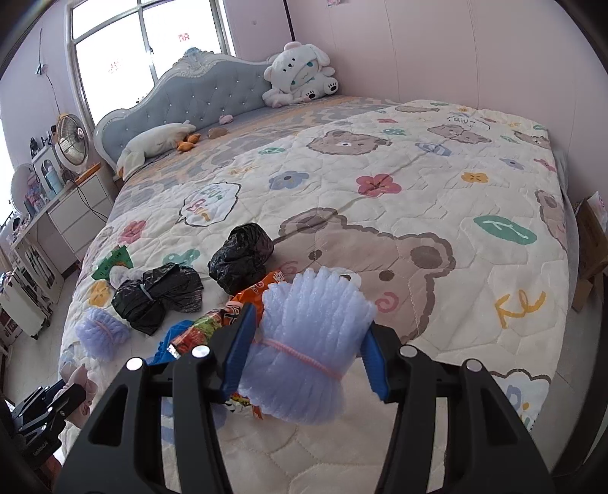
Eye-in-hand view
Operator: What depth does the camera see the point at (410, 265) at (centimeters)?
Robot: That's 23.6cm.
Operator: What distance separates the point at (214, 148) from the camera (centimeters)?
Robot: I'd estimate 96.6cm.
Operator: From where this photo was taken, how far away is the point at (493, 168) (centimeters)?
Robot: The point at (493, 168) sits about 38.5cm away.
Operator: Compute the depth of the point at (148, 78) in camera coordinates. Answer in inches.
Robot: Its depth is about 51.5in.
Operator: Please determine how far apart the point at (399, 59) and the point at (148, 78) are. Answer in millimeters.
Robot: 2073mm or so.
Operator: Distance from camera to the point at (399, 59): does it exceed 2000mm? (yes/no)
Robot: No.
